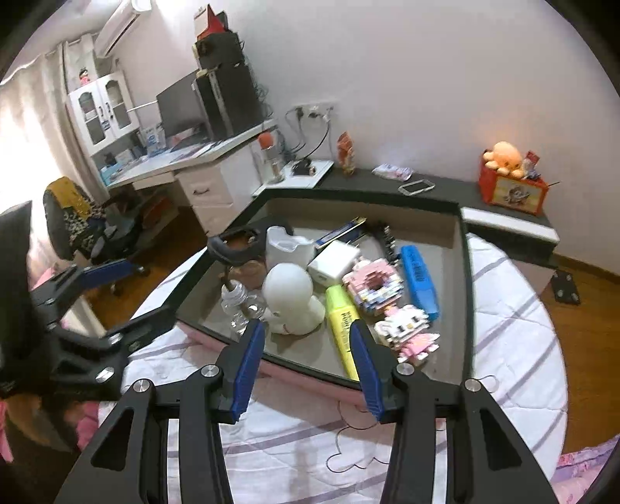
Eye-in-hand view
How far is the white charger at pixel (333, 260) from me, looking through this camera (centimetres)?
25.7 cm
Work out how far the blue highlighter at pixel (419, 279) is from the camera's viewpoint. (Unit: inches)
8.8 in
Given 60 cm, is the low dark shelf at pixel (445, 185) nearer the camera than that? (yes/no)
No
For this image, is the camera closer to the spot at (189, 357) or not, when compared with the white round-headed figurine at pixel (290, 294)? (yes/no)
No
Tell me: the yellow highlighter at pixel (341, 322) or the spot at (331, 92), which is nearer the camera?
The yellow highlighter at pixel (341, 322)
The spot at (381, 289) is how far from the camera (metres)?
0.220 m
